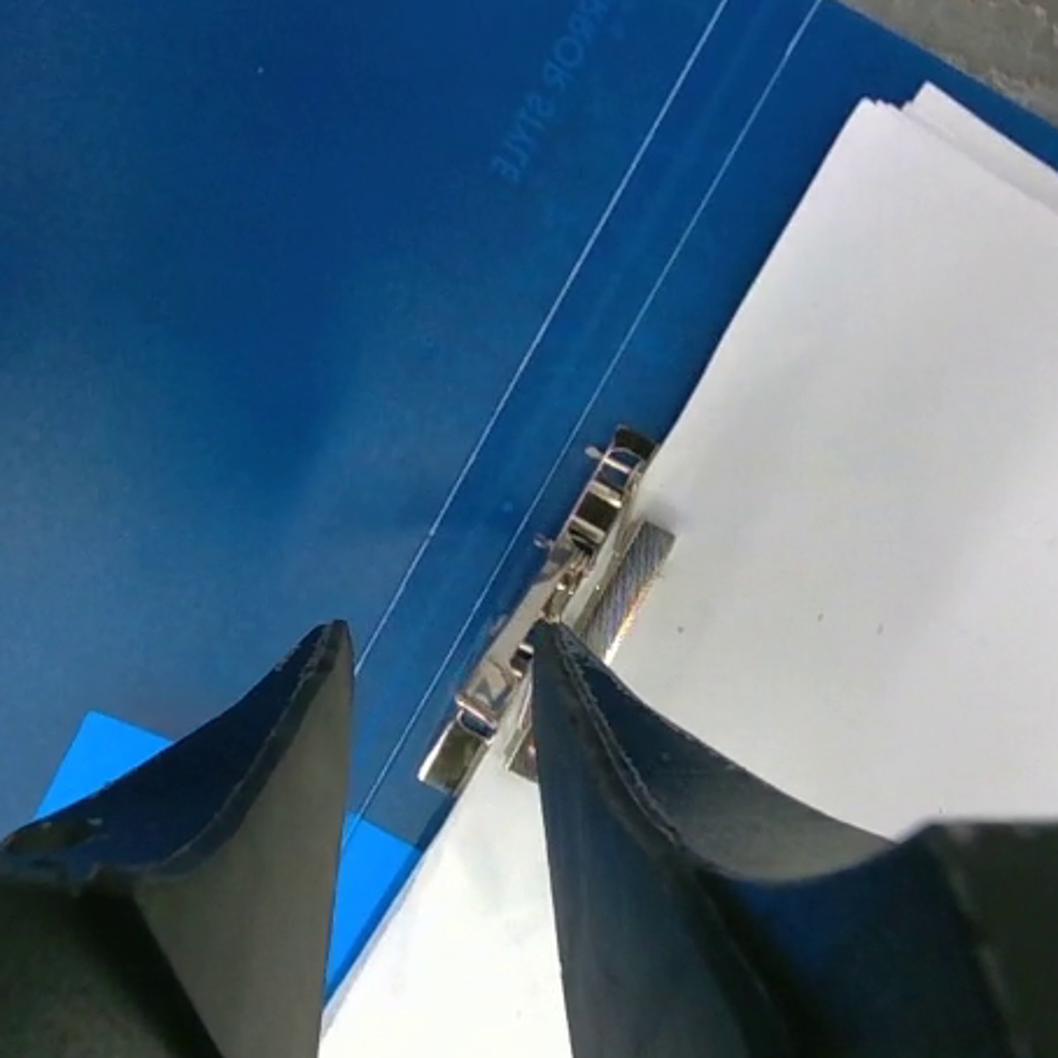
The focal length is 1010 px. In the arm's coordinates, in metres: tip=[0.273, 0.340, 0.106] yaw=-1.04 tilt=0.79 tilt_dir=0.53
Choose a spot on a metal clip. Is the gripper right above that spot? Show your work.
Metal clip: pixel (609, 548)
Where the gripper would land: (446, 560)
Error right in the picture ≈ 0.039 m
Error up in the picture ≈ 0.004 m
Picture right, in the arm's axes = (cos(yaw), sin(yaw)) = (cos(-1.04), sin(-1.04)) = (0.506, -0.862)
Picture up, in the arm's axes = (-sin(yaw), cos(yaw)) = (0.862, 0.506)
Move = error right × picture right + error up × picture up = 0.039 × (0.506, -0.862) + 0.004 × (0.862, 0.506) = (0.023, -0.032) m
Target = tip + move = (0.273, 0.340) + (0.023, -0.032) = (0.296, 0.308) m
Length of the move = √(0.023² + (-0.032)²) = 0.039 m
Lined up (within 0.02 m)? 0.039 ≥ 0.02, so no
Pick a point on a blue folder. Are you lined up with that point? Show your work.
Blue folder: pixel (73, 313)
Where the gripper would land: (446, 560)
Error right in the picture ≈ -0.088 m
Error up in the picture ≈ 0.060 m
Picture right, in the arm's axes = (cos(yaw), sin(yaw)) = (cos(-1.04), sin(-1.04)) = (0.506, -0.862)
Picture up, in the arm's axes = (-sin(yaw), cos(yaw)) = (0.862, 0.506)
Move = error right × picture right + error up × picture up = -0.088 × (0.506, -0.862) + 0.060 × (0.862, 0.506) = (0.007, 0.106) m
Target = tip + move = (0.273, 0.340) + (0.007, 0.106) = (0.280, 0.446) m
Length of the move = √(0.007² + 0.106²) = 0.106 m
Lined up (within 0.02 m)? 0.106 ≥ 0.02, so no
